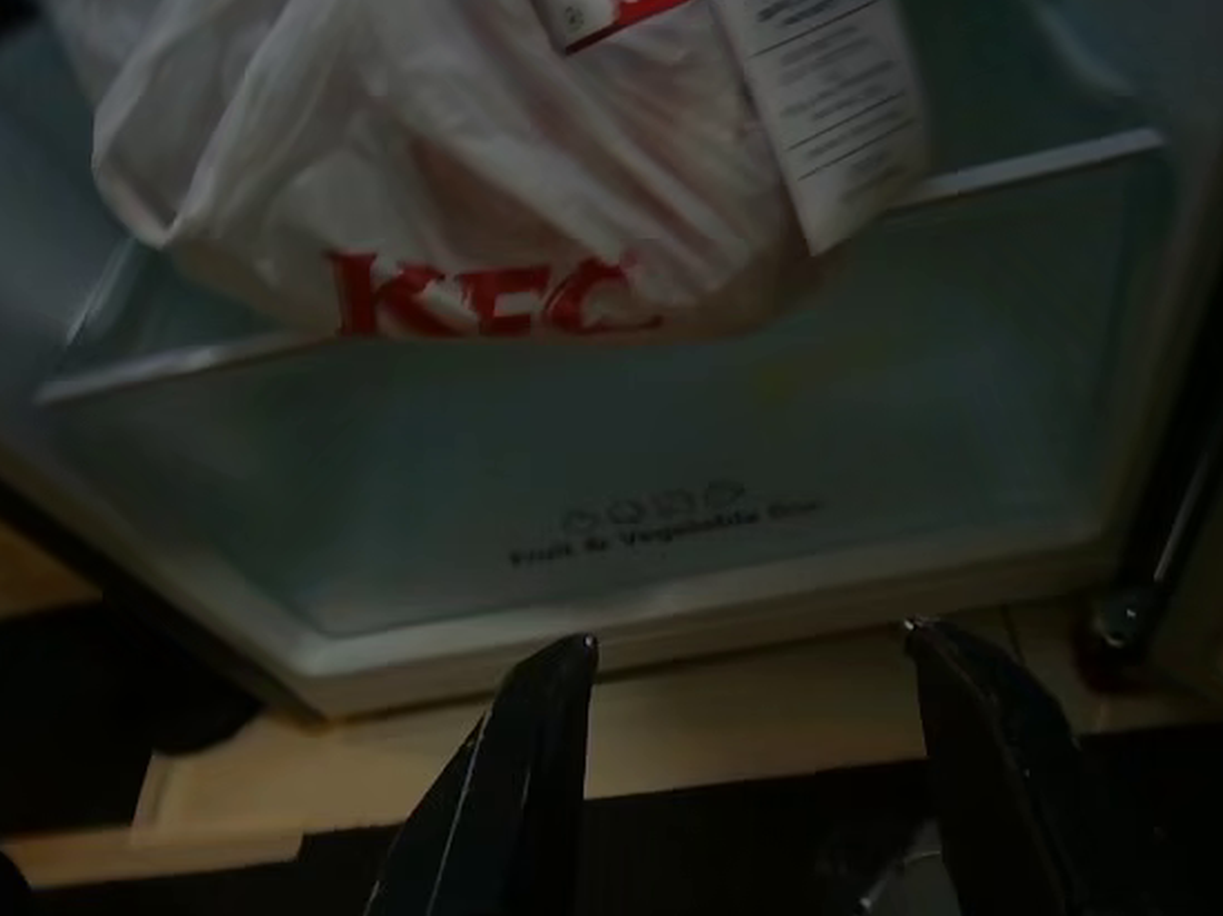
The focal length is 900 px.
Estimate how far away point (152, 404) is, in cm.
37.3
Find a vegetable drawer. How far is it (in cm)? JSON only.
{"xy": [740, 491], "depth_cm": 45.7}
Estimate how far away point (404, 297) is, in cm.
27.2
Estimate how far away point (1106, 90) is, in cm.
34.4
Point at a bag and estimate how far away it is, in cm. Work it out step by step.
Pixel: (475, 177)
Edges: (94, 145), (767, 145)
Span in the image = 767 - 94 = 673 px
Physical span: about 17.5 cm
Distance = focal length * physical span / span in the image = 900 * 17.5 / 673 = 23.4 cm
